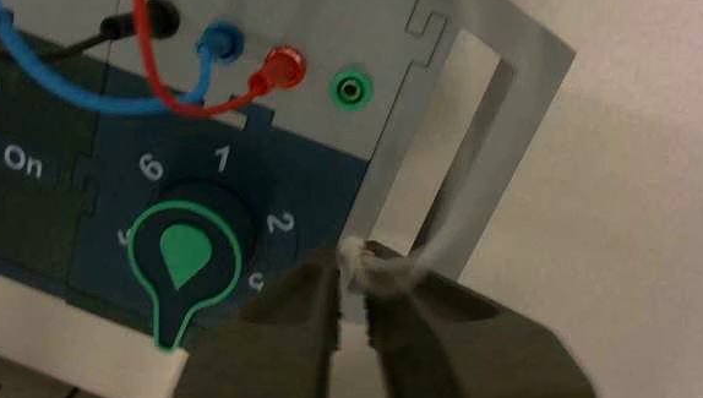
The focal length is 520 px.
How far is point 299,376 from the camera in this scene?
0.237 feet

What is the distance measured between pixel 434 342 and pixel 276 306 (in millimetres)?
28

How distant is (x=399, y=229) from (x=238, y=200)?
11.9 cm

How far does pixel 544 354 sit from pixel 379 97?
11.2cm

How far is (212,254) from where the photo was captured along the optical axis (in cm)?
18.0

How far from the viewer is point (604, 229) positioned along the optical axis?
10.94 inches

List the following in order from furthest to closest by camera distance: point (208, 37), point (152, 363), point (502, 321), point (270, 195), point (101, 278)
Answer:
1. point (152, 363)
2. point (101, 278)
3. point (270, 195)
4. point (208, 37)
5. point (502, 321)

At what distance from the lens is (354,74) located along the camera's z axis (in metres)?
0.170

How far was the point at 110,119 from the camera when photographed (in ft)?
0.609

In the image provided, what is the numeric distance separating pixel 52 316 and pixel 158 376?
0.265 ft

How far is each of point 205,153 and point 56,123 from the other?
59mm

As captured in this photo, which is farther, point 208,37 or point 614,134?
point 614,134

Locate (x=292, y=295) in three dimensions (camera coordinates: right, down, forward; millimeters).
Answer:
(-11, 18, 99)

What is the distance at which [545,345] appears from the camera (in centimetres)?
8.2

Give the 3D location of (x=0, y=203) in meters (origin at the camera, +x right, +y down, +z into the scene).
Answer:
(-0.144, 0.002, 0.205)

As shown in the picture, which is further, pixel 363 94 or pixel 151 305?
pixel 151 305

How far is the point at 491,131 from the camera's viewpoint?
0.175 meters

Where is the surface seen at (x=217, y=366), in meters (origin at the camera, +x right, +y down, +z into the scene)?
(-0.019, 0.023, 0.073)

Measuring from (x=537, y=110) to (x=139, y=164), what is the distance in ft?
0.468

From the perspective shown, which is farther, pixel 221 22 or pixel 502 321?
pixel 221 22

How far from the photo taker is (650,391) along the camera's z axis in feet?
1.030

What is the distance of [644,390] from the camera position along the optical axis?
1.031 feet

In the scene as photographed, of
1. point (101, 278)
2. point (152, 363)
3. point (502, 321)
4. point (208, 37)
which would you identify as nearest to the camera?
point (502, 321)
